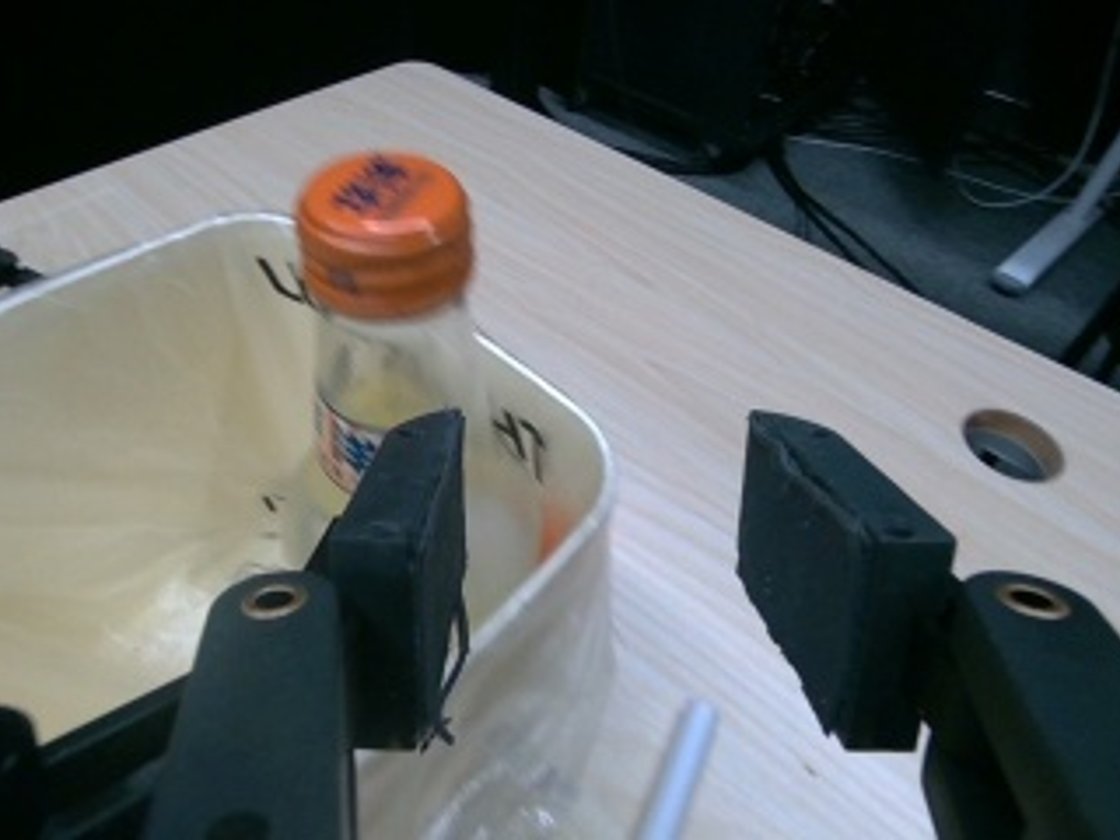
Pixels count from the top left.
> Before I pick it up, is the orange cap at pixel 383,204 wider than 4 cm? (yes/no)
No.
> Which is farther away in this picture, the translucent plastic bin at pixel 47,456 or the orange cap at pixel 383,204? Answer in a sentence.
Between the translucent plastic bin at pixel 47,456 and the orange cap at pixel 383,204, the greater distance from the camera belongs to the translucent plastic bin.
